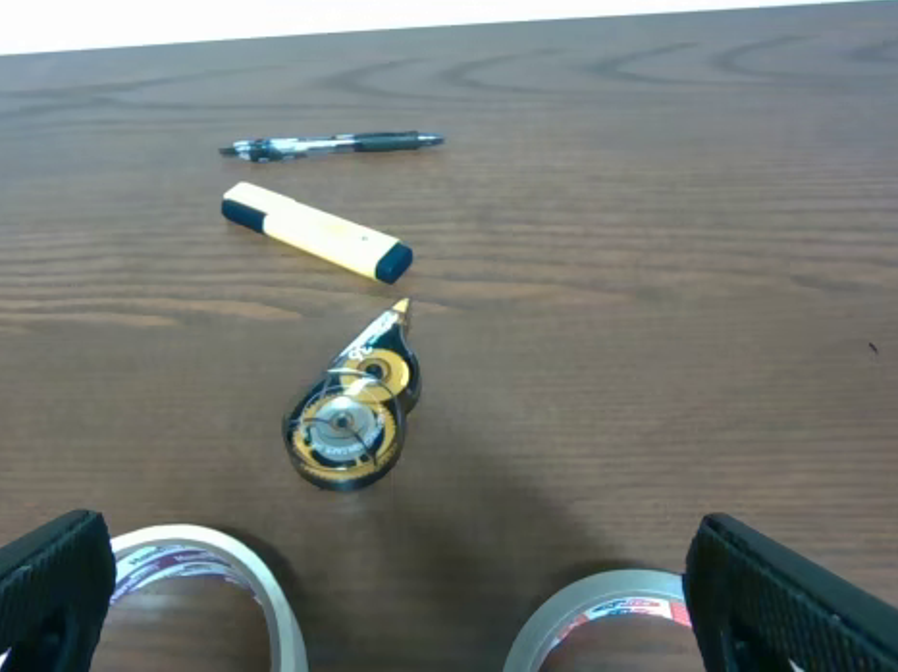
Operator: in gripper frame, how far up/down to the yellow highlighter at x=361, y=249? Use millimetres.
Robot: 33 millimetres down
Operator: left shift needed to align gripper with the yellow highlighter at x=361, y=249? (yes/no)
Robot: Yes
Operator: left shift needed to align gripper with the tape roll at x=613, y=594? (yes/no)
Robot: No
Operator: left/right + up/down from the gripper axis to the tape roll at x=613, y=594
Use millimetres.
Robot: 72 millimetres right, 95 millimetres down
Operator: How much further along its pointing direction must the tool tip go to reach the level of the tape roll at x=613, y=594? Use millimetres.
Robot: 72 millimetres
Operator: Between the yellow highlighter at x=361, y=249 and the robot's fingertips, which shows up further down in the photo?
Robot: The robot's fingertips
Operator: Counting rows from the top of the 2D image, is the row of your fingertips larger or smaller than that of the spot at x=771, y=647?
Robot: Smaller
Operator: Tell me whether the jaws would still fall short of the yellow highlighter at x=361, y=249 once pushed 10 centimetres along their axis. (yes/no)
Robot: Yes
